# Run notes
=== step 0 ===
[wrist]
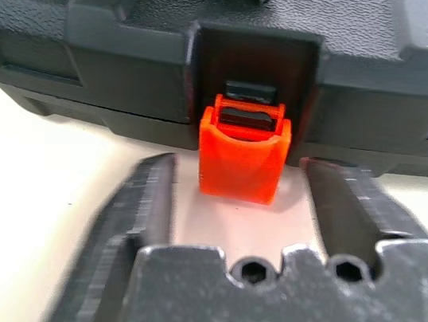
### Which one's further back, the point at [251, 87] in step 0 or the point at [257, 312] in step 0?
the point at [251, 87] in step 0

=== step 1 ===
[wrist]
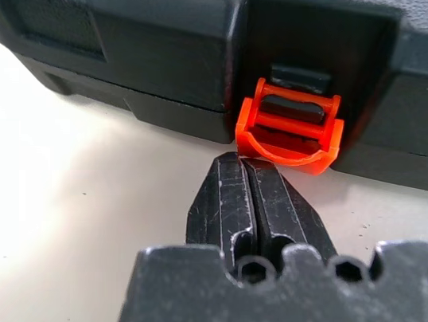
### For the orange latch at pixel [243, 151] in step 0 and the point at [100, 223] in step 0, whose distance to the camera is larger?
the orange latch at pixel [243, 151] in step 0

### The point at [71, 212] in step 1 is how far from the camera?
118 millimetres

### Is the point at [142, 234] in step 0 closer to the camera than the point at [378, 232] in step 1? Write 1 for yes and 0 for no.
1

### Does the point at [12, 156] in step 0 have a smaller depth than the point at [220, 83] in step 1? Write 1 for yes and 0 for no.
0

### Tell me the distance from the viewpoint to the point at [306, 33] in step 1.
76 millimetres

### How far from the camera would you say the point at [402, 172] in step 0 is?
125 millimetres

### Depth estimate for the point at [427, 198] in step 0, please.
130 millimetres

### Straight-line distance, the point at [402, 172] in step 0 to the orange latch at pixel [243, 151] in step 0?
71 millimetres

